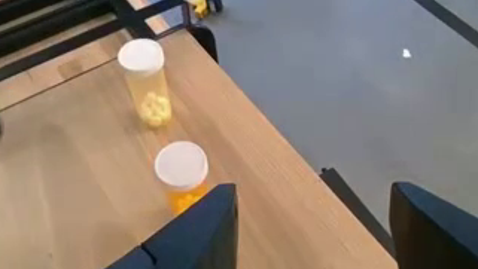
Does the pale yellow bottle at 142,52 surpass 1cm in width?
Answer:
Yes.
